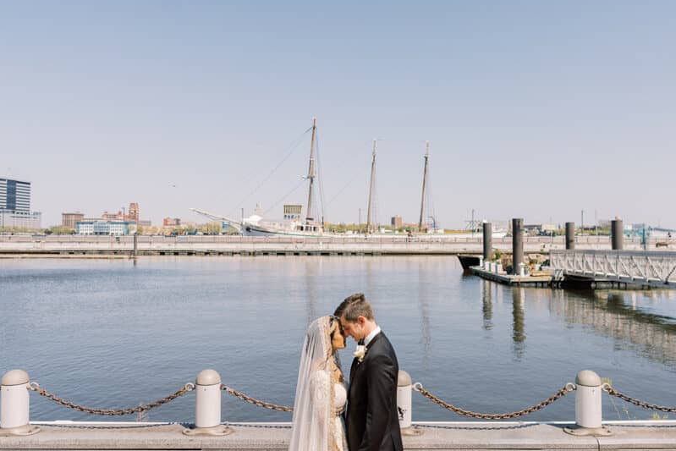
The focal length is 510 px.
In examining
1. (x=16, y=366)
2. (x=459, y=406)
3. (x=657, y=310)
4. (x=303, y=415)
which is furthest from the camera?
(x=657, y=310)

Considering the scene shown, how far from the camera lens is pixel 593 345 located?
2299 centimetres

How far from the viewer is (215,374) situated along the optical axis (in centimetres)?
667

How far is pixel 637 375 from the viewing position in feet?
58.9

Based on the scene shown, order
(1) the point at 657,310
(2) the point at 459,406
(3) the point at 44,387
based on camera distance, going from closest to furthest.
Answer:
(2) the point at 459,406
(3) the point at 44,387
(1) the point at 657,310

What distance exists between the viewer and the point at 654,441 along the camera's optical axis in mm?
6097

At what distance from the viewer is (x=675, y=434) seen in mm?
6310

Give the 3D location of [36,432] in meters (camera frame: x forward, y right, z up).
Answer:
(6.68, -3.74, -2.58)

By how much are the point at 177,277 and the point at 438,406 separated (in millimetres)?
51822

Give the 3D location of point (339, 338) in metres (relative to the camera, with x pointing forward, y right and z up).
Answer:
(4.31, 0.02, -0.94)

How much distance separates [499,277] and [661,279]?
21.1 meters

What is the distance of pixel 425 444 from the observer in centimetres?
615

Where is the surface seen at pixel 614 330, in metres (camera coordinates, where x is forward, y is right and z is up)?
(26.87, 14.79, -5.62)

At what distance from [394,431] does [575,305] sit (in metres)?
35.5

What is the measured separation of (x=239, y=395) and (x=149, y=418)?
8360 mm

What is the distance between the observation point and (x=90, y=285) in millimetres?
52852

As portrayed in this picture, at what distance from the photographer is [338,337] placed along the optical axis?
14.1 ft

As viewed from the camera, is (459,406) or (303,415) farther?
(459,406)

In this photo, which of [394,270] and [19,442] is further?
[394,270]

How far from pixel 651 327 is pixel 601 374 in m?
12.8

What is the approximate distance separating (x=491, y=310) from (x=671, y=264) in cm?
1096

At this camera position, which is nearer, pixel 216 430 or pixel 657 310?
pixel 216 430

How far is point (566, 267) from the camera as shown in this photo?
4732 centimetres
